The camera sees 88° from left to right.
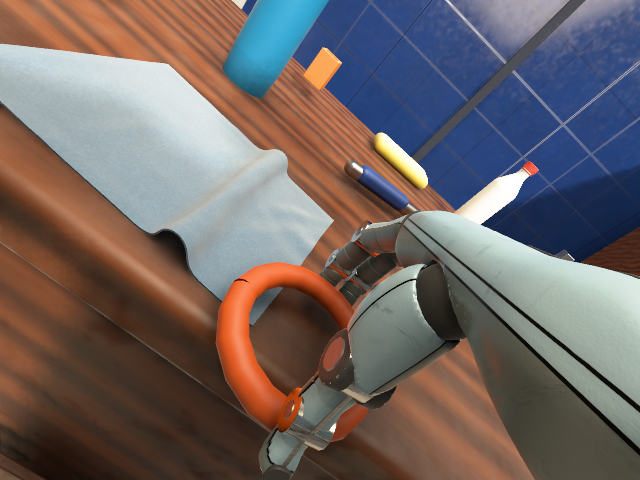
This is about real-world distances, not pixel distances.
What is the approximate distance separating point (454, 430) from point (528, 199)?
254.1cm

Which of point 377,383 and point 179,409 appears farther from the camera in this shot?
point 179,409

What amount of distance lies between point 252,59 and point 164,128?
0.714ft

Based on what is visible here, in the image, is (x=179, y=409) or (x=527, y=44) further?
(x=527, y=44)

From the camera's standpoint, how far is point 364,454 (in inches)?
8.07

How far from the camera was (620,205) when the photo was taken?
2.260 metres

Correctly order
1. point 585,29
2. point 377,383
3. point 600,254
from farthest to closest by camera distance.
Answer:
point 600,254 > point 585,29 > point 377,383

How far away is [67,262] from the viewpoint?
0.180 metres

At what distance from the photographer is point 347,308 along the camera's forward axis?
0.223 meters

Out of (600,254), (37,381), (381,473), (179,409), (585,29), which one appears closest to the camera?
(381,473)

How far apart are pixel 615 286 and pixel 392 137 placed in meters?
2.459

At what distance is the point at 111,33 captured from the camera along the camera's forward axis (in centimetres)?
32.6

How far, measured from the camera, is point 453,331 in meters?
0.100

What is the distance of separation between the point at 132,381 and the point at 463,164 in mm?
2459

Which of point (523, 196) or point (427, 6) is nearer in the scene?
point (427, 6)

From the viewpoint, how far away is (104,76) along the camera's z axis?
271 millimetres

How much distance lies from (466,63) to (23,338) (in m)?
2.439

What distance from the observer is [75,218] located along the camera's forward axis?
0.575ft

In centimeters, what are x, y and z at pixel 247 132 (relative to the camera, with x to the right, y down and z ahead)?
(-8.3, -12.3, 38.1)

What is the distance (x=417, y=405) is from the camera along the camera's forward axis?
258mm

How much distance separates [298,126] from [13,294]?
39.3 centimetres

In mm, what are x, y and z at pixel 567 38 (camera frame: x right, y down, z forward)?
(1423, -1159, 1921)

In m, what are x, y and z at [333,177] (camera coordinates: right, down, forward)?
(0.019, -0.088, 0.468)
